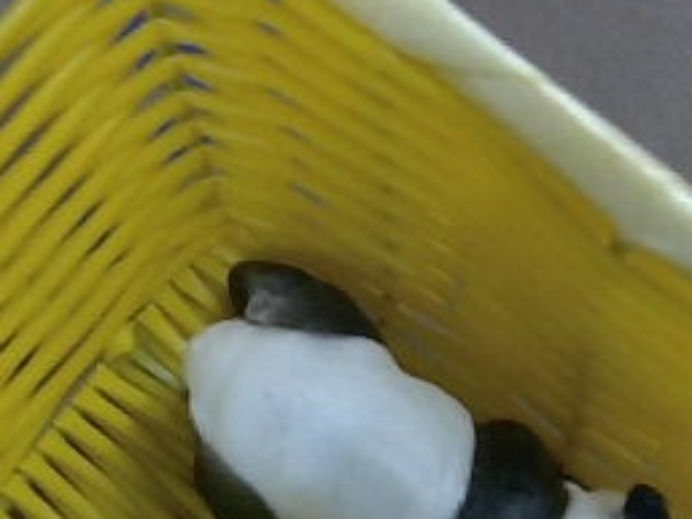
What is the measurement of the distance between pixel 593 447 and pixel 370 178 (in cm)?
5.7

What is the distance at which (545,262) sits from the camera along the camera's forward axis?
0.175 metres

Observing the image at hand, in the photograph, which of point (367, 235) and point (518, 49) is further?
point (518, 49)

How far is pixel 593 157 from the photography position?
15.9 cm

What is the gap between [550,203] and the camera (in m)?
0.166

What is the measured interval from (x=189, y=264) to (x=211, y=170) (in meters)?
0.019

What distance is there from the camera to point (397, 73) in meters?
0.169

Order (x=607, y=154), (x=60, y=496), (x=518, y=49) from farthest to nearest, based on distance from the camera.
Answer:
(x=518, y=49) > (x=60, y=496) > (x=607, y=154)

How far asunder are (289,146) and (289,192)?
0.010 m

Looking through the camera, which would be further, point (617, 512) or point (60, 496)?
point (60, 496)

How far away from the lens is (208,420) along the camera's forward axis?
17.7 centimetres

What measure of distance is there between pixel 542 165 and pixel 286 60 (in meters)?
0.041

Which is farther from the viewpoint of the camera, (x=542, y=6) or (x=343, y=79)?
(x=542, y=6)

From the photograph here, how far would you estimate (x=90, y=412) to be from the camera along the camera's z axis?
0.211m

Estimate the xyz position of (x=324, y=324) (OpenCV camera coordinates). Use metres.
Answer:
(-0.003, 0.009, 0.182)

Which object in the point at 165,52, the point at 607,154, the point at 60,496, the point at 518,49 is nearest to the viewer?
the point at 607,154

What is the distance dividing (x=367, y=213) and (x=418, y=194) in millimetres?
12

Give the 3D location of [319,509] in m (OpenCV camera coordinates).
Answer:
(-0.004, 0.035, 0.171)

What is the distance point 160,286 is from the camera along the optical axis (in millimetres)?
215

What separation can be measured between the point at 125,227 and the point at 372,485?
63mm

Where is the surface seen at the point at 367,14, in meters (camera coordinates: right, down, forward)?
(0.003, -0.031, 0.165)

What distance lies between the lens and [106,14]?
17.9 centimetres

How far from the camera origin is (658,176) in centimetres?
15.7
